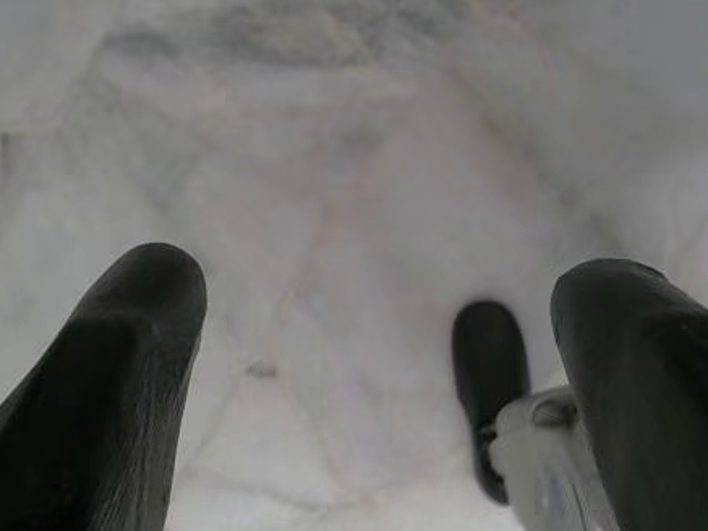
Of the point at (707, 395) and the point at (480, 520), which is a longer way from the camera?
A: the point at (707, 395)
B: the point at (480, 520)
Answer: B
What's the range from the camera to the point at (180, 185)?
A: 311 millimetres
B: 145 millimetres
C: 68 millimetres
D: 668 millimetres
Answer: D
What distance separates the point at (499, 76) from the camera?
A: 635 millimetres
B: 160 millimetres
C: 319 millimetres
Answer: A
How far does the camera sit from the point at (238, 20)?
A: 661 millimetres
B: 947 millimetres
Answer: A
How far does the camera sit from the point at (44, 44)?
A: 686 millimetres
B: 327 millimetres
C: 156 millimetres
Answer: A
The point at (360, 232) — depth?
A: 1365 millimetres
B: 307 millimetres
C: 648 millimetres
D: 2878 millimetres
Answer: C
